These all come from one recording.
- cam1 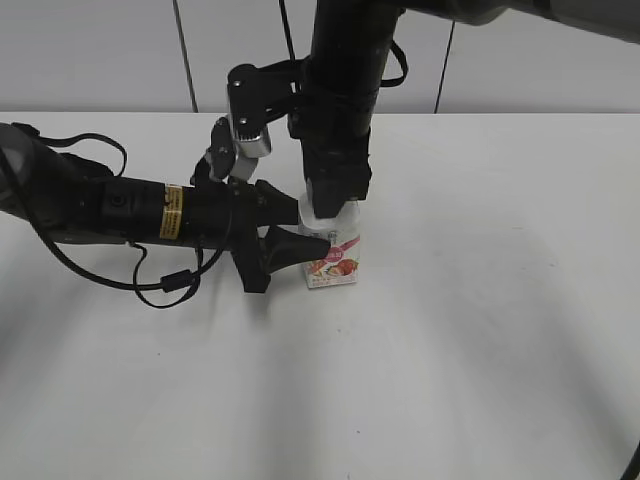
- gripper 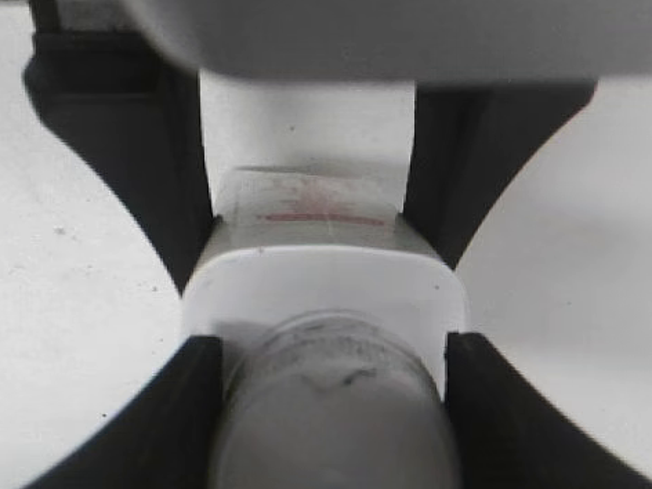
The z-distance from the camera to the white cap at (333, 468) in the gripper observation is 10.2 centimetres.
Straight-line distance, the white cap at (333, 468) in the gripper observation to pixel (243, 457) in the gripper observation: 1.4 centimetres.
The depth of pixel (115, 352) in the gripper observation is 23.7 centimetres.
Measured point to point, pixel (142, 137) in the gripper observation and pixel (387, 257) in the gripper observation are 4.9 centimetres apart.
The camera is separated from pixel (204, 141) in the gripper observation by 22.1 centimetres.
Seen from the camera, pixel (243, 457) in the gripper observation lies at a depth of 10.2 centimetres.
